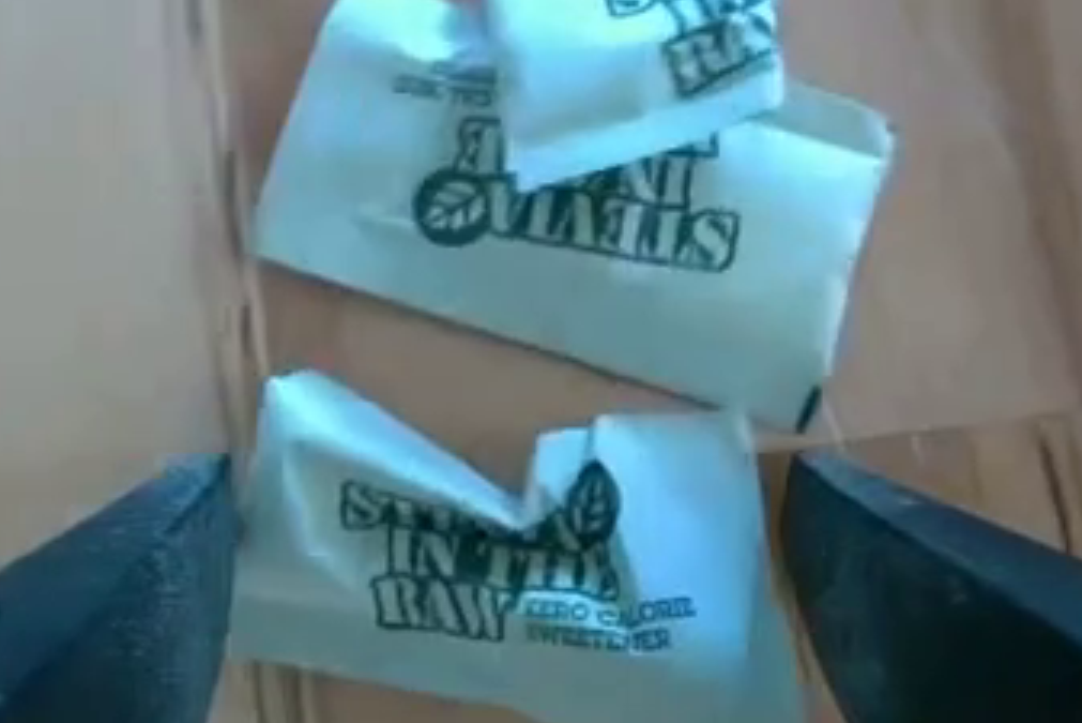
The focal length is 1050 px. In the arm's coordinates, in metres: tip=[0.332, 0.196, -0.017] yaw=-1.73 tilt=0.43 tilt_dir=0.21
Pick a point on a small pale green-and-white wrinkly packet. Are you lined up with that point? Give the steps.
Small pale green-and-white wrinkly packet: at (563, 602)
Going straight down, the gripper lands at: (529, 492)
Offset right in the image ≈ 0.004 m
Offset up in the image ≈ -0.008 m
Image right, in the arm's axes = (cos(yaw), sin(yaw)) = (cos(-1.73), sin(-1.73)) = (-0.159, -0.987)
Image up, in the arm's axes = (-sin(yaw), cos(yaw)) = (0.987, -0.159)
Move = offset right × image right + offset up × image up = 0.004 × (-0.159, -0.987) + (-0.008) × (0.987, -0.159) = (-0.009, -0.003) m
Target = tip + move = (0.332, 0.196) + (-0.009, -0.003) = (0.323, 0.193) m
Distance to move = √((-0.009)² + (-0.003)²) = 0.009 m
Lined up (within 0.02 m)? 0.009 < 0.02, so yes
